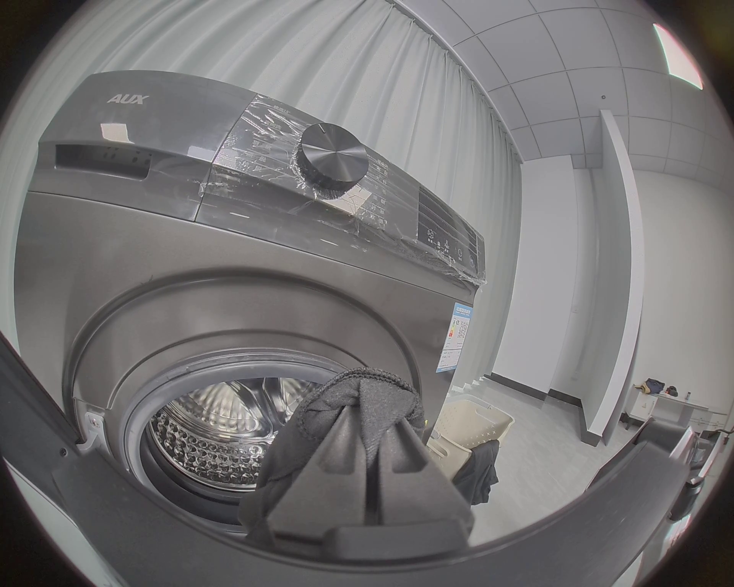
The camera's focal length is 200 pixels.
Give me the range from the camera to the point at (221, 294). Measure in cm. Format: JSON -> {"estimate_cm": 12.8}
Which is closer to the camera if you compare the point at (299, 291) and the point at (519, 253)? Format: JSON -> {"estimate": "point at (299, 291)"}
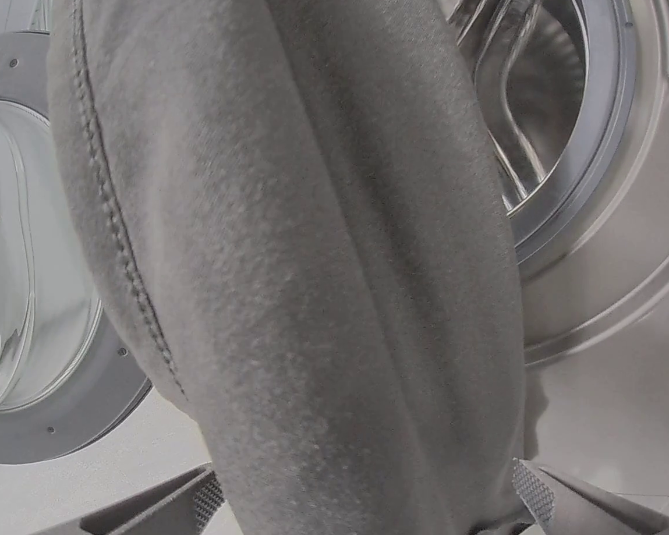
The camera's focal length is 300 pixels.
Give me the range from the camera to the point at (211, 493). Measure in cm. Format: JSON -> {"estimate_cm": 7.8}
